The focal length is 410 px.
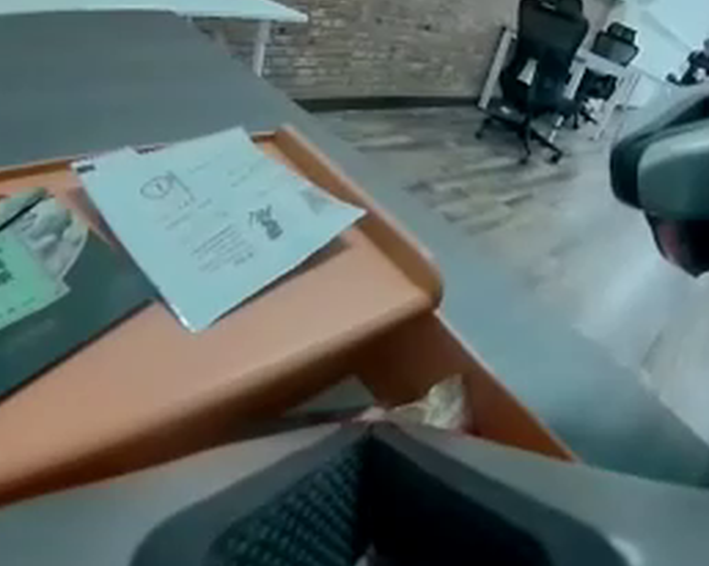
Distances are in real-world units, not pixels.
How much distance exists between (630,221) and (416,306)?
2.617m

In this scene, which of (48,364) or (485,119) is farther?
(485,119)

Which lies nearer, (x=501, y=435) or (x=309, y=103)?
(x=501, y=435)

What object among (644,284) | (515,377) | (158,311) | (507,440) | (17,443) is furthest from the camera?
(644,284)

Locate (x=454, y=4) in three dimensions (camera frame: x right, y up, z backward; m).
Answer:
(0.634, 1.746, -2.209)

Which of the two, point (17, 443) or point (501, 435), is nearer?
point (17, 443)

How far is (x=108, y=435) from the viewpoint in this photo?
95 mm

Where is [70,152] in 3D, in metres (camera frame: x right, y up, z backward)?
(-0.229, 0.099, -0.284)

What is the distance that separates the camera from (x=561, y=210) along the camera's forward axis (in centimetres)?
205.4

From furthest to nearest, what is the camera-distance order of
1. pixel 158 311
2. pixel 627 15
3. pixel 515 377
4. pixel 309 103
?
pixel 627 15 > pixel 309 103 > pixel 515 377 > pixel 158 311

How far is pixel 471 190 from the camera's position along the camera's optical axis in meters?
1.965

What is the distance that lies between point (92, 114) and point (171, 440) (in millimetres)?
361

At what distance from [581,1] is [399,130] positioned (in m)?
1.289

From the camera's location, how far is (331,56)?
201.3 cm

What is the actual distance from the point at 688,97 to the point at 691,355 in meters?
1.848

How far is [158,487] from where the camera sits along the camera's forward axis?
74 mm

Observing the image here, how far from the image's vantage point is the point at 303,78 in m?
2.018

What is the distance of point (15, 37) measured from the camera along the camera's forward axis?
0.454 metres

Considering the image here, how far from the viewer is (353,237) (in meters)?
0.172

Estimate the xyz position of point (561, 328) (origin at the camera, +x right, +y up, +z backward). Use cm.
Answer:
(13.9, -3.3, -26.4)

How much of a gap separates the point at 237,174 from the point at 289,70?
2.079 m

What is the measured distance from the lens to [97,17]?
0.592 meters

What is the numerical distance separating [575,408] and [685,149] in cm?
16.4
